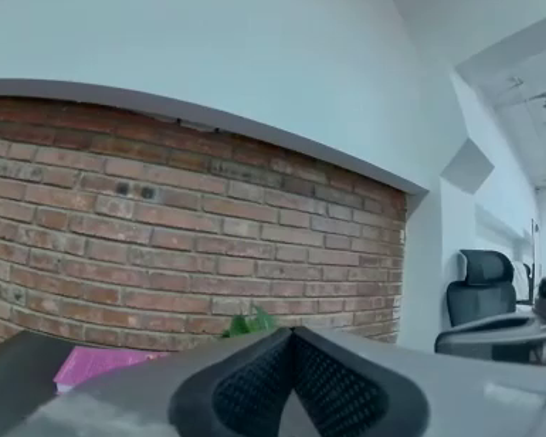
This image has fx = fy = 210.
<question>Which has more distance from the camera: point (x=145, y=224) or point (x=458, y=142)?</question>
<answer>Point (x=458, y=142)</answer>
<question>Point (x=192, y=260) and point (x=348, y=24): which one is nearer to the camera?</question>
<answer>Point (x=192, y=260)</answer>
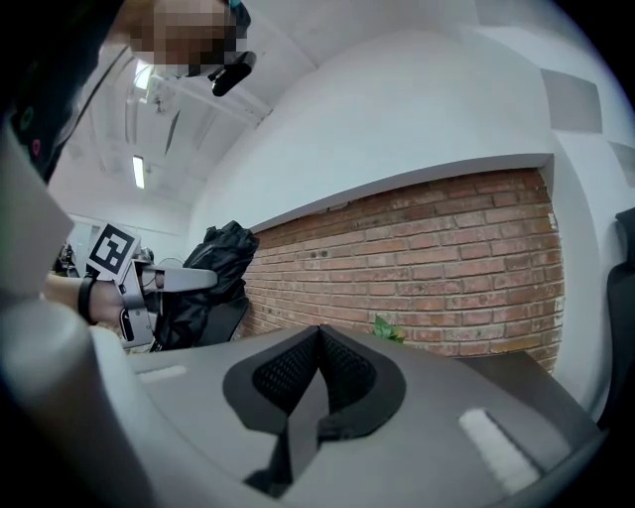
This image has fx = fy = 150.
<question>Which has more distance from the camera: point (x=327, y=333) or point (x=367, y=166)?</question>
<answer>Point (x=367, y=166)</answer>
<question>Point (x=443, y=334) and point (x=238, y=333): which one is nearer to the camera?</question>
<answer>Point (x=443, y=334)</answer>
